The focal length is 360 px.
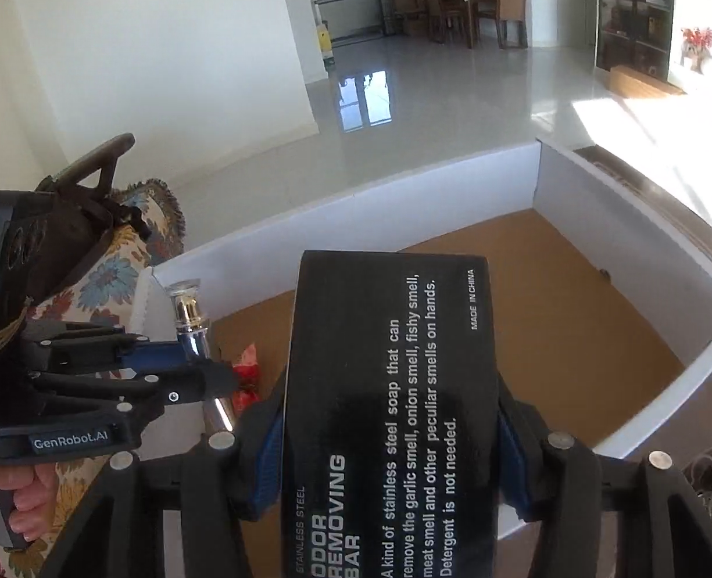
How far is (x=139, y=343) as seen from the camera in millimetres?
173

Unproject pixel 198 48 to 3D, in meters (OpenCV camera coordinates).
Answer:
(-0.819, -1.179, 1.361)

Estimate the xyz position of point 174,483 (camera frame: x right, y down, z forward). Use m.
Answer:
(-0.046, 0.048, 0.071)

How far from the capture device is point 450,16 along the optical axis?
3.32m

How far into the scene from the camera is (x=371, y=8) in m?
4.04

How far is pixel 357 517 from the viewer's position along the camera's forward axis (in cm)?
7.8

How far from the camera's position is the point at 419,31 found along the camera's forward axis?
390.0cm

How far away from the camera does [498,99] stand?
2.08 meters

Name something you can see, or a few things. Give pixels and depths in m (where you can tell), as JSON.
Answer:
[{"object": "tube", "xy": [190, 322]}, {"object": "white-walled box", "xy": [638, 240], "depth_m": 0.252}, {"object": "black odor removing bar box", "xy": [391, 391], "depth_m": 0.093}]

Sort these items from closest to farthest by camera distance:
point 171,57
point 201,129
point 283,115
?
point 171,57
point 201,129
point 283,115

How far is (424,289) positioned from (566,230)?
12.88 inches

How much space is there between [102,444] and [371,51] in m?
4.58

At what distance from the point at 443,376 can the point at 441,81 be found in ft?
9.70

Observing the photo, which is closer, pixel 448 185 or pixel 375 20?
pixel 448 185

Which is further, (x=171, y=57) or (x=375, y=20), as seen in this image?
(x=375, y=20)

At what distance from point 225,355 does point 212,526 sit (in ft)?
0.94

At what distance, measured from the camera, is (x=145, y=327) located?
0.24 m

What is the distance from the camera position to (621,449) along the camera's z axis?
0.13 m
